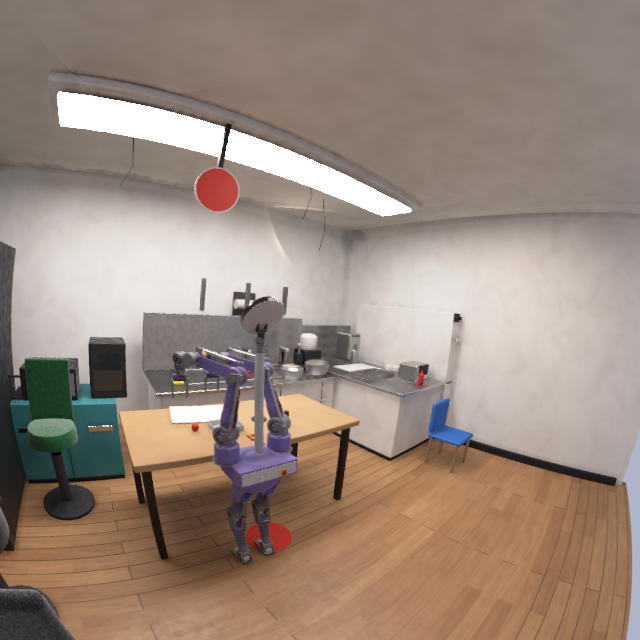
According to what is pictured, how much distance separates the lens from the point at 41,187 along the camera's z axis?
7.826 ft

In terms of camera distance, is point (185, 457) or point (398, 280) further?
point (398, 280)

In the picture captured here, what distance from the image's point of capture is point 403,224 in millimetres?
4798

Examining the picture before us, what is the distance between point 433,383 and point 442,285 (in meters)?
1.456

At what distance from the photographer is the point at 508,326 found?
3485mm

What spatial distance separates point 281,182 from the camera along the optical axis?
3499 millimetres

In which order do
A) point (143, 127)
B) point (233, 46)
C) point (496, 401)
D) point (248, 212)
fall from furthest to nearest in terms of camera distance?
1. point (248, 212)
2. point (496, 401)
3. point (143, 127)
4. point (233, 46)

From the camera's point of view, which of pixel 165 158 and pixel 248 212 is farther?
pixel 248 212

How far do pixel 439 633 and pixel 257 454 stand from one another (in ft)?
5.237

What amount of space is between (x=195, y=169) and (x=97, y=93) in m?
1.765

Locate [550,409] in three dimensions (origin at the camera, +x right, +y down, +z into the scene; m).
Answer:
(2.876, 1.117, 2.959)

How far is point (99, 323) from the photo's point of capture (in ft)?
10.328

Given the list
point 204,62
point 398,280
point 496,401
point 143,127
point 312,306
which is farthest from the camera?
point 312,306

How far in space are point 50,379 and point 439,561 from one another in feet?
10.677

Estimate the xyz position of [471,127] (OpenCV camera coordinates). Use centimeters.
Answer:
(115.4, -146.7, 181.7)

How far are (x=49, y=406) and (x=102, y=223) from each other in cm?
239.1

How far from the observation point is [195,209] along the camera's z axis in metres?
3.835

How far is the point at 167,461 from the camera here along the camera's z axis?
146.4cm

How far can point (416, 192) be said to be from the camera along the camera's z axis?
337.7cm

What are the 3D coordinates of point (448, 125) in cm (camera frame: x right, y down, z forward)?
(98.1, -148.4, 187.1)

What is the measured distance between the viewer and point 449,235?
4.164 meters

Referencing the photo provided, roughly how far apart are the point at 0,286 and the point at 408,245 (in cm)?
521.8

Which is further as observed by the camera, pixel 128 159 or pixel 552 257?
pixel 552 257
